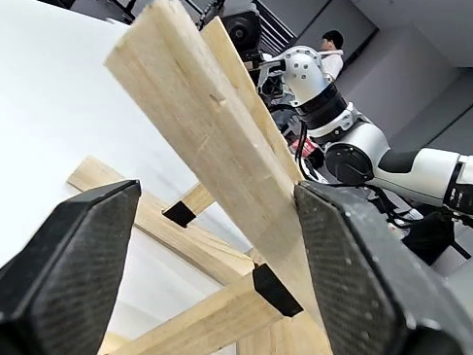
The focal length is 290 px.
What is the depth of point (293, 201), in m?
0.10
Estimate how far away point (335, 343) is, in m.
0.07
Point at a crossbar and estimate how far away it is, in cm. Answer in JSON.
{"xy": [195, 329], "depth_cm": 13.7}
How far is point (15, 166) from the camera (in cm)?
25.1
